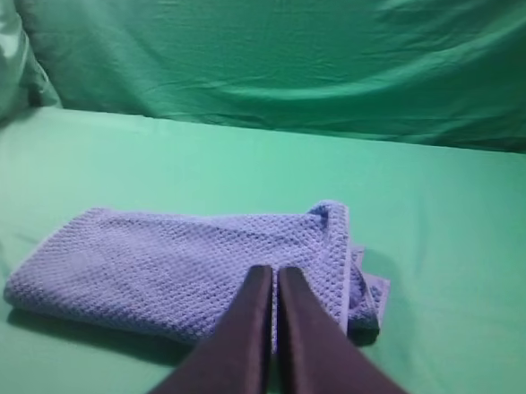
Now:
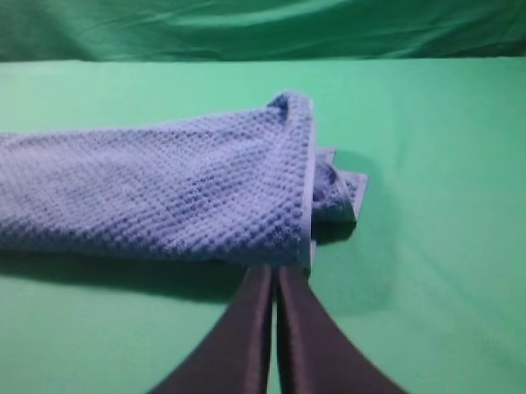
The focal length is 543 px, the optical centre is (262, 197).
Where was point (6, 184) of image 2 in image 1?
[107, 268]
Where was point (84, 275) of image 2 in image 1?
[172, 357]
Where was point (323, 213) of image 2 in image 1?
[355, 322]
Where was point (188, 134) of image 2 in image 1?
[248, 234]
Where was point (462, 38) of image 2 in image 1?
[480, 130]
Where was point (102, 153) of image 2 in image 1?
[180, 245]
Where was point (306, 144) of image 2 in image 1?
[343, 264]
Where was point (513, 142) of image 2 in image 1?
[511, 252]
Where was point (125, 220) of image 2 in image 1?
[204, 318]
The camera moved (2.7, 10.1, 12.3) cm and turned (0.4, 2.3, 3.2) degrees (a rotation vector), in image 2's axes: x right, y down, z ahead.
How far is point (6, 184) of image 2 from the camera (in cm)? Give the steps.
Same point in image 1: (107, 268)
Lens distortion: small
With the camera's turn undone = (107, 268) rotated by (-0.4, -2.3, -3.2) degrees = (87, 282)
Disparity in y = 282 - 184 = 98 px
Pixels from centre = 282 - 197 = 85 px
Depth = (focal length * move down - pixels from centre * move ahead) / disparity = (543 * 10.1 - 85 * 12.3) / 98 = (5484.3 - 1045.5) / 98 = 4438.8 / 98 = 45.3 cm
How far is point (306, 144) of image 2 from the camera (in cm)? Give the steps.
Same point in image 1: (343, 264)
Lens distortion: small
With the camera's turn undone = (343, 264) rotated by (-0.4, -2.3, -3.2) degrees = (325, 263)
Disparity in y = 263 - 144 = 119 px
Pixels from centre = 263 - 197 = 66 px
Depth = (focal length * move down - pixels from centre * move ahead) / disparity = (543 * 10.1 - 66 * 12.3) / 119 = (5484.3 - 811.8) / 119 = 4672.5 / 119 = 39.3 cm
